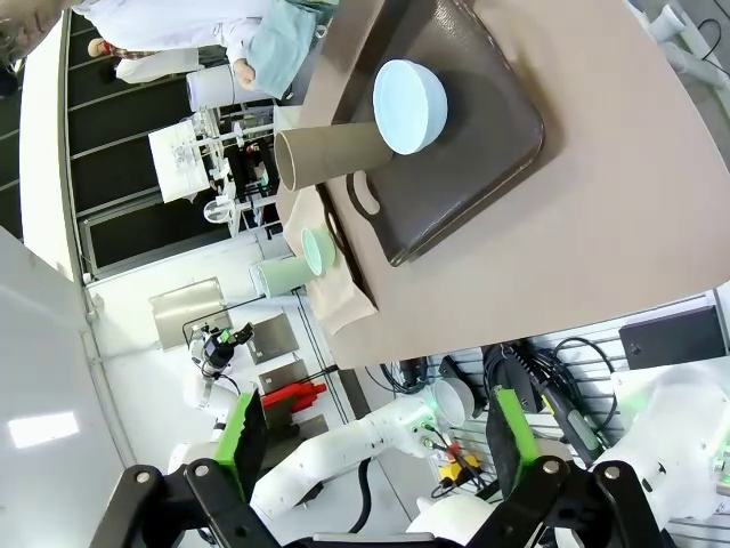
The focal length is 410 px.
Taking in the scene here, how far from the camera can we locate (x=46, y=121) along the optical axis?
3.522 metres

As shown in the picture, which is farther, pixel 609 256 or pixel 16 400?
pixel 16 400

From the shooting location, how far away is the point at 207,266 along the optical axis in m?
4.453

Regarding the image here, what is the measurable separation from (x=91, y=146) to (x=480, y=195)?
5124mm

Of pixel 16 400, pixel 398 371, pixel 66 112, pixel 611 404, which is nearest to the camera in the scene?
pixel 611 404

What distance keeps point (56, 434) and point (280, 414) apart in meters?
2.350

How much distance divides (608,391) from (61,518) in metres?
3.074

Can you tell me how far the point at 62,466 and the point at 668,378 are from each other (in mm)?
3418

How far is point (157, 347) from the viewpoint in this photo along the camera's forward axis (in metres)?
4.109

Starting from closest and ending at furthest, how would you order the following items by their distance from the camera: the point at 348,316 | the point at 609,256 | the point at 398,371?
the point at 609,256
the point at 348,316
the point at 398,371

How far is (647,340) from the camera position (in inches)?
17.29

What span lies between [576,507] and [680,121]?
0.292 metres

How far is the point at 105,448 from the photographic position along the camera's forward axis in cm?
317.0

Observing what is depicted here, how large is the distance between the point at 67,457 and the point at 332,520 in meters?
2.836

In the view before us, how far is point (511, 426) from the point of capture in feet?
0.362

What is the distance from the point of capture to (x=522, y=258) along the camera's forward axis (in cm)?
43.9

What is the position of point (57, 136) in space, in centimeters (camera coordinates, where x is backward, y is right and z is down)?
(-358.4, -351.8, -166.8)

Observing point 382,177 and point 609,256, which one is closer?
point 609,256

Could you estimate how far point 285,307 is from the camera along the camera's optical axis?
4.685 meters

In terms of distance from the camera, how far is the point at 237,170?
10.878 ft

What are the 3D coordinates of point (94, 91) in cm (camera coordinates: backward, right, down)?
(-397.1, -337.4, -236.7)

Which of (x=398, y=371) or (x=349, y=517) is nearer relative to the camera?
(x=398, y=371)

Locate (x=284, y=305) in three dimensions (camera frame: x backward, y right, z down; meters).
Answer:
(-4.691, -0.933, 0.259)
